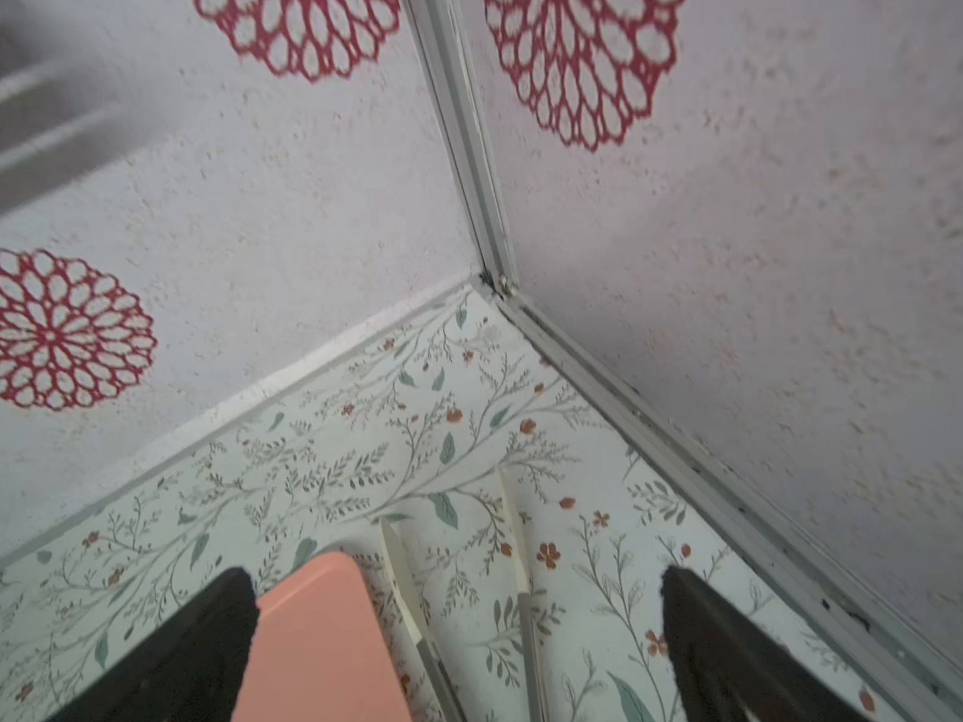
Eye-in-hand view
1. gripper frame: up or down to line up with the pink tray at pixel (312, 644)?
Down.
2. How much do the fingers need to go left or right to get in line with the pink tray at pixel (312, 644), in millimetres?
107 mm left.
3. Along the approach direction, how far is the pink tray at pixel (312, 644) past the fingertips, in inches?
4.9 in.
